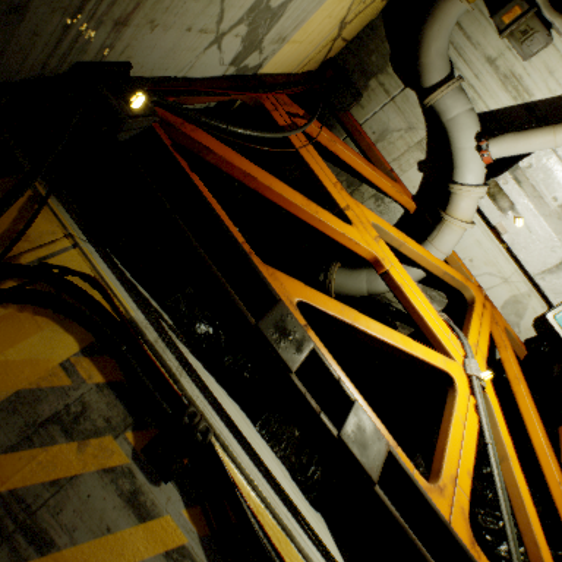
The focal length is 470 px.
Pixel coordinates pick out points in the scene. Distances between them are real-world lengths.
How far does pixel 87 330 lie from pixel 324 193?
12.1ft

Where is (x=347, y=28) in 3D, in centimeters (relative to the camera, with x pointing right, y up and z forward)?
(100, 376, 649)

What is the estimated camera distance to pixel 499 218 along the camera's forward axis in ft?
22.6

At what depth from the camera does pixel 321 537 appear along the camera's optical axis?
14.1 feet

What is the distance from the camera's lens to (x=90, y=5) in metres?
2.87

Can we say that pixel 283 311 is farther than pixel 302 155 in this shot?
No

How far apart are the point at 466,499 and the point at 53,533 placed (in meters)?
3.67

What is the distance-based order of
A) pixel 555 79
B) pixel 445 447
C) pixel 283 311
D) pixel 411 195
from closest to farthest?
1. pixel 283 311
2. pixel 445 447
3. pixel 555 79
4. pixel 411 195

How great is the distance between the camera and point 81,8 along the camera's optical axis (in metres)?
2.84

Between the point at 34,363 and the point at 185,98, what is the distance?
3.05m

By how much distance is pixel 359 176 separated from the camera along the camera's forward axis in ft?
26.4

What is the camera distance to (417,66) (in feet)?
20.8

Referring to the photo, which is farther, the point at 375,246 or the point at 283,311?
the point at 375,246

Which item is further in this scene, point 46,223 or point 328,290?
point 328,290

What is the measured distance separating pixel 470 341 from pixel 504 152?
270cm

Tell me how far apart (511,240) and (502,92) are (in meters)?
2.22

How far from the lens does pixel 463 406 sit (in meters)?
5.38

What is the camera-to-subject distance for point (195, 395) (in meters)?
3.12

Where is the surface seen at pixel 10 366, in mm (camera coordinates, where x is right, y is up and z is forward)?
(-1281, -390, 2372)

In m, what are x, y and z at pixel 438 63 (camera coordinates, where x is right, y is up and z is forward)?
(2.23, 3.07, 6.18)

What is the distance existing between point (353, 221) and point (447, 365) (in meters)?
2.01

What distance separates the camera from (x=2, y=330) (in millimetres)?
2412

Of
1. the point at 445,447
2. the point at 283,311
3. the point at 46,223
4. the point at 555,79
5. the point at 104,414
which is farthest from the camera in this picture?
the point at 555,79
